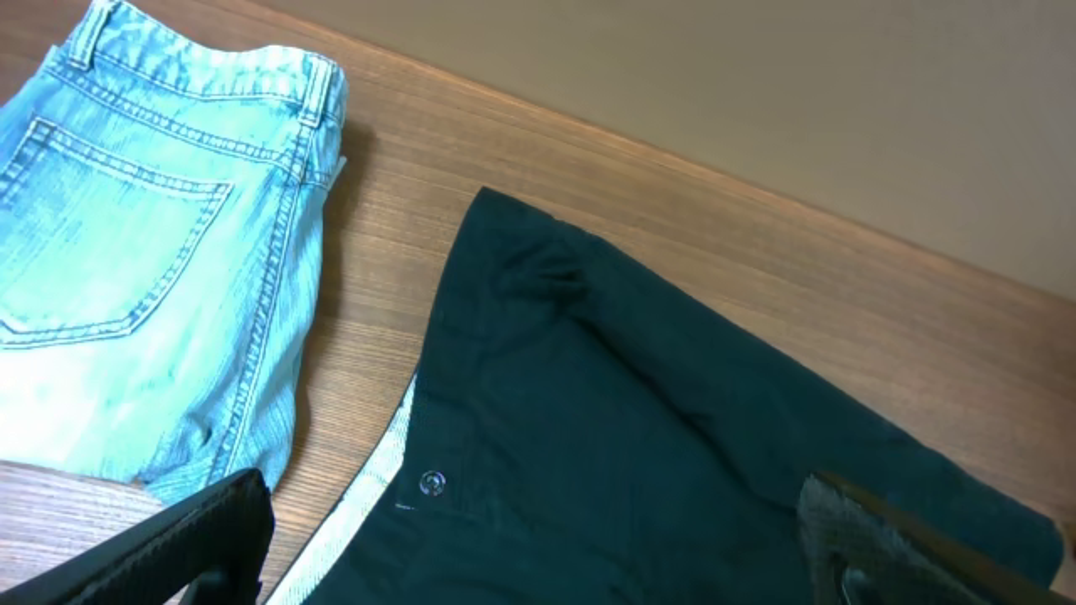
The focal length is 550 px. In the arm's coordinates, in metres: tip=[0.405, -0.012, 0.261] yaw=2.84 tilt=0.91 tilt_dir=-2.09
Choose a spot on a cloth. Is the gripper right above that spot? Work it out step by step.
Cloth: pixel (170, 136)
Spot straight below the gripper: (415, 532)
Offset right in the image ≈ -0.185 m
Offset up in the image ≈ 0.235 m
Image right, in the arm's axes = (cos(yaw), sin(yaw)) = (cos(2.84), sin(2.84)) = (-0.955, 0.297)
Image up, in the arm's axes = (-sin(yaw), cos(yaw)) = (-0.297, -0.955)
Move = offset right * image right + offset up * image up = -0.185 * (-0.955, 0.297) + 0.235 * (-0.297, -0.955) = (0.107, -0.279) m
Goal = tip + move = (0.405, -0.012) + (0.107, -0.279) = (0.512, -0.291) m
Distance to move = sqrt(0.107^2 + (-0.279)^2) = 0.299 m
Lined up (within 0.02 m)? 0.299 >= 0.02, so no
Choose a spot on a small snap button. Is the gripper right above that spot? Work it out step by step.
Small snap button: pixel (431, 484)
Spot straight below the gripper: (415, 532)
Offset right in the image ≈ 0.007 m
Offset up in the image ≈ 0.028 m
Image right, in the arm's axes = (cos(yaw), sin(yaw)) = (cos(2.84), sin(2.84)) = (-0.955, 0.297)
Image up, in the arm's axes = (-sin(yaw), cos(yaw)) = (-0.297, -0.955)
Move = offset right * image right + offset up * image up = 0.007 * (-0.955, 0.297) + 0.028 * (-0.297, -0.955) = (-0.015, -0.025) m
Goal = tip + move = (0.405, -0.012) + (-0.015, -0.025) = (0.390, -0.037) m
Distance to move = sqrt((-0.015)^2 + (-0.025)^2) = 0.029 m
Lined up (within 0.02 m)? 0.029 >= 0.02, so no
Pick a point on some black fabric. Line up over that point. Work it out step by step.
Black fabric: pixel (626, 431)
Spot straight below the gripper: (415, 532)
Offset right in the image ≈ 0.144 m
Offset up in the image ≈ 0.072 m
Image right, in the arm's axes = (cos(yaw), sin(yaw)) = (cos(2.84), sin(2.84)) = (-0.955, 0.297)
Image up, in the arm's axes = (-sin(yaw), cos(yaw)) = (-0.297, -0.955)
Move = offset right * image right + offset up * image up = 0.144 * (-0.955, 0.297) + 0.072 * (-0.297, -0.955) = (-0.159, -0.026) m
Goal = tip + move = (0.405, -0.012) + (-0.159, -0.026) = (0.246, -0.038) m
Distance to move = sqrt((-0.159)^2 + (-0.026)^2) = 0.161 m
Lined up before the move (within 0.02 m)? 0.161 >= 0.02, so no
